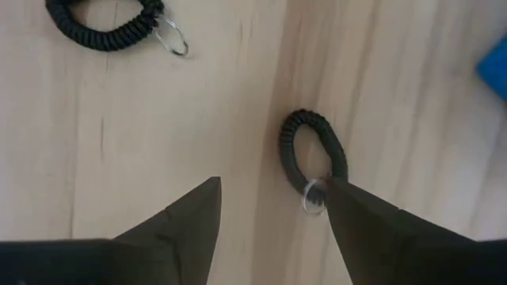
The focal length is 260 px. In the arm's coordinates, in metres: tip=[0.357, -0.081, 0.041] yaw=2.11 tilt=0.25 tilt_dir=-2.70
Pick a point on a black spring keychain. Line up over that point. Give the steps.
Black spring keychain: at (112, 40)
Where the gripper would land: (266, 165)
Offset right in the image ≈ -0.084 m
Offset up in the image ≈ 0.069 m
Image right, in the arm's axes = (cos(yaw), sin(yaw)) = (cos(2.11), sin(2.11)) = (-0.513, 0.858)
Image up, in the arm's axes = (-sin(yaw), cos(yaw)) = (-0.858, -0.513)
Move = offset right × image right + offset up × image up = -0.084 × (-0.513, 0.858) + 0.069 × (-0.858, -0.513) = (-0.016, -0.107) m
Target = tip + move = (0.357, -0.081) + (-0.016, -0.107) = (0.341, -0.188) m
Distance to move = √((-0.016)² + (-0.107)²) = 0.108 m
Lined up before the move (within 0.02 m)? 0.108 ≥ 0.02, so no
